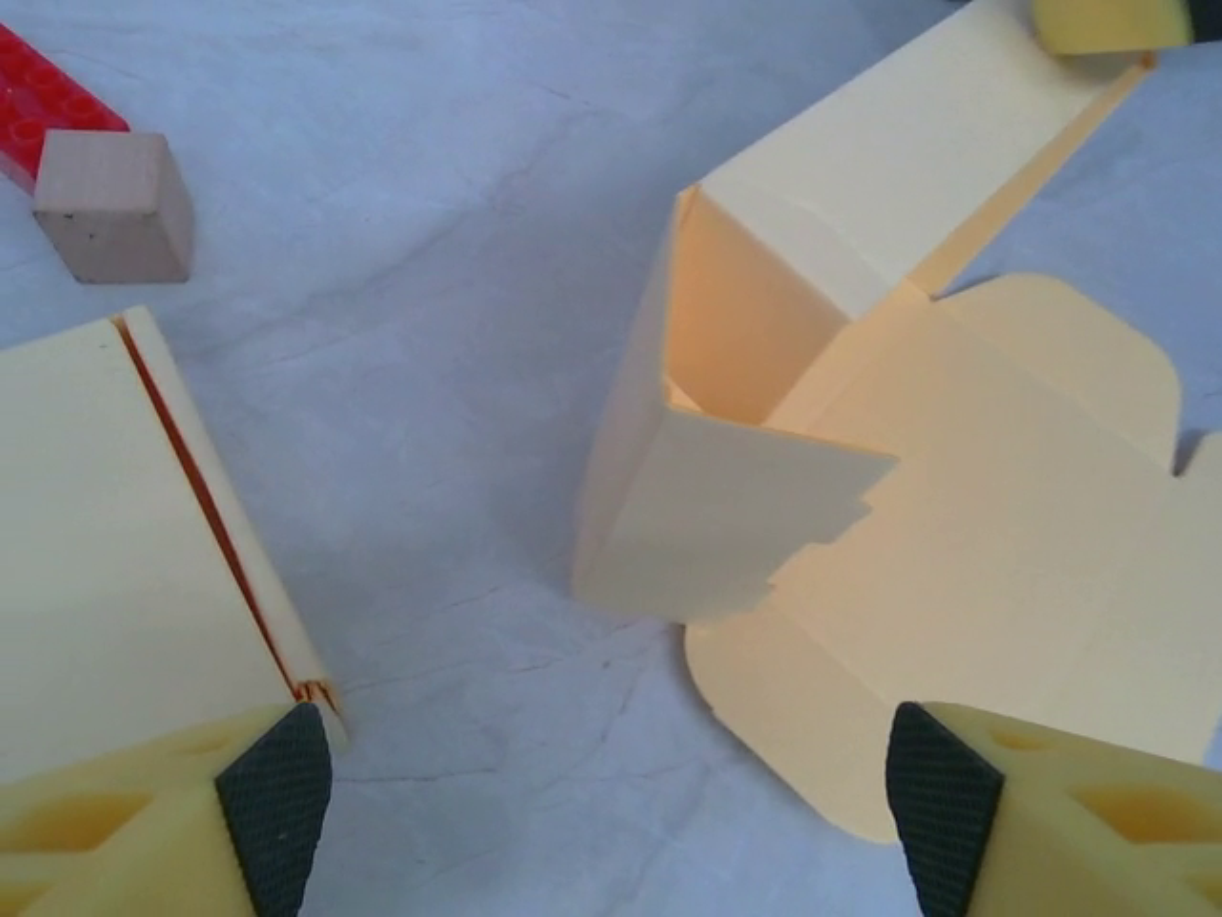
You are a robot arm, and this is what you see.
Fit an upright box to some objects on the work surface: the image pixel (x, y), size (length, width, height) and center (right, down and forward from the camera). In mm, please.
- wooden cube: [115, 207], [32, 30, 31], [-139, -70, 212] mm

